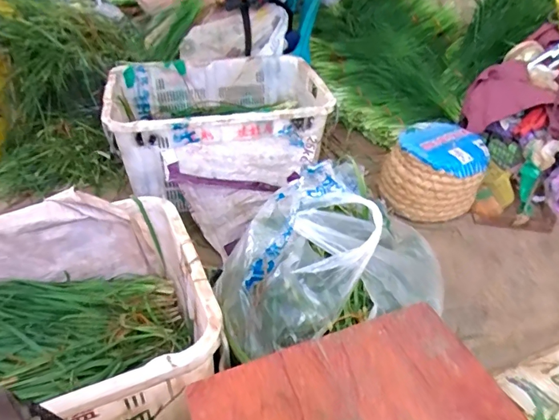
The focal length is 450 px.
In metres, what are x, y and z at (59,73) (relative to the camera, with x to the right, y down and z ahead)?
(-0.729, -0.451, 1.480)

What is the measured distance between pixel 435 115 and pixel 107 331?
4.626 ft

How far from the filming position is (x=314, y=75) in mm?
1374

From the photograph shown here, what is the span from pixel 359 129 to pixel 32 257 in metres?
1.18

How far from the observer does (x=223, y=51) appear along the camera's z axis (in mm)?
1417

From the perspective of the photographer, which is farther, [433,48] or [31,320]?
[433,48]

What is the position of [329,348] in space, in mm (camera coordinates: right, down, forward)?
(69, 190, 613)

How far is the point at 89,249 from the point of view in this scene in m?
0.92

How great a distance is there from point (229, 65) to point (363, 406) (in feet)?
3.98

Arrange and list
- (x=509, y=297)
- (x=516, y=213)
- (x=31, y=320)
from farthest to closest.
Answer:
(x=516, y=213)
(x=509, y=297)
(x=31, y=320)

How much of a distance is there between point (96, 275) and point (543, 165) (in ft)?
3.98

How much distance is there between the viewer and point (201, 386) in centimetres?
57.5

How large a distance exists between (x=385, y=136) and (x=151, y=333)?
109.2 cm

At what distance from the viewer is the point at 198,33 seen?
1446mm

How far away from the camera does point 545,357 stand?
958 mm

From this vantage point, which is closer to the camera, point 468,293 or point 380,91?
point 468,293

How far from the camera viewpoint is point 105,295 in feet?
3.00

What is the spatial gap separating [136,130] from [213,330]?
0.69 meters

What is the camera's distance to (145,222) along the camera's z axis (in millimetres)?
956

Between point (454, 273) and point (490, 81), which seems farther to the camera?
point (490, 81)

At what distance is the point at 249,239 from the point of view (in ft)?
2.94

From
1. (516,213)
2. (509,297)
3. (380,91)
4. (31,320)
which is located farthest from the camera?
(380,91)

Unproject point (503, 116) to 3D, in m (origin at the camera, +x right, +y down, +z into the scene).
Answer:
(0.689, -0.286, 1.369)
